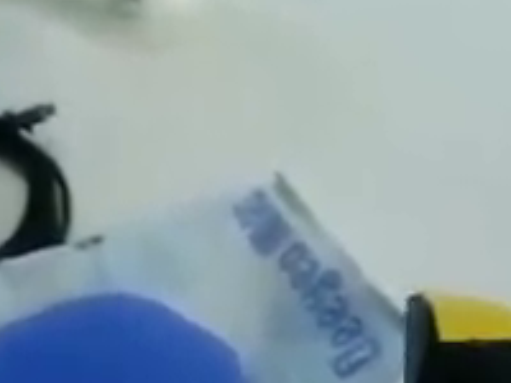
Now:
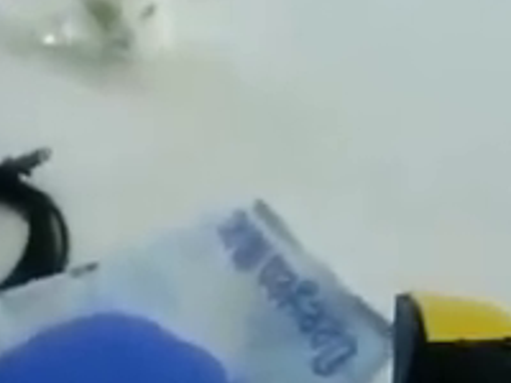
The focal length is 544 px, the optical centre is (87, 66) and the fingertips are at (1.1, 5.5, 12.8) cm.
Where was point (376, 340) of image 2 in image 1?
[397, 341]
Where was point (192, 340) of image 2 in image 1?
[205, 327]
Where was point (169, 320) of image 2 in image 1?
[181, 304]
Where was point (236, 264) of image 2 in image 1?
[254, 247]
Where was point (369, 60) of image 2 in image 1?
[390, 38]
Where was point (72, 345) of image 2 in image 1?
[75, 326]
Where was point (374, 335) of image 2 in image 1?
[396, 336]
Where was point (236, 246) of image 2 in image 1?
[253, 226]
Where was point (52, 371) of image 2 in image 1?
[52, 352]
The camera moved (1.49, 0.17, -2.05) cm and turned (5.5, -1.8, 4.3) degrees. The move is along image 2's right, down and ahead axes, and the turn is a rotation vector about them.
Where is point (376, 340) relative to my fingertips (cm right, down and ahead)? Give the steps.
In image 1: (397, 341)
Lens distortion: too large to triangulate
Depth ≈ 13.9 cm
Right of the camera ≈ 9.2 cm
Down from the camera ≈ 8.7 cm
From the fingertips = (right, down, depth) - fingertips = (9.2, 8.7, 13.9) - (1.1, 5.5, 12.8) = (8.1, 3.2, 1.1) cm
Between the fingers? no
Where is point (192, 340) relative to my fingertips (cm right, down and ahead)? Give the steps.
In image 1: (205, 327)
Lens distortion: noticeable, but triangulation still works here
Without the rotation = (205, 327) rotated by (-5.5, 1.8, -4.3) degrees = (252, 386)
Shift in x = 252 - 192 = 60 px
Pixels from centre = 252 - 87 = 165 px
Depth = (focal length * move right - pixels from centre * move ahead) / shift = (544 * 1.49 - 165 * (-2.05)) / 60 = (810.56 - (-338.25)) / 60 = 1148.81 / 60 = 19.1 cm
Right of the camera ≈ 4.2 cm
Down from the camera ≈ 10.7 cm
From the fingertips = (right, down, depth) - fingertips = (4.2, 10.7, 19.1) - (1.1, 5.5, 12.8) = (3.1, 5.2, 6.3) cm
Between the fingers? no
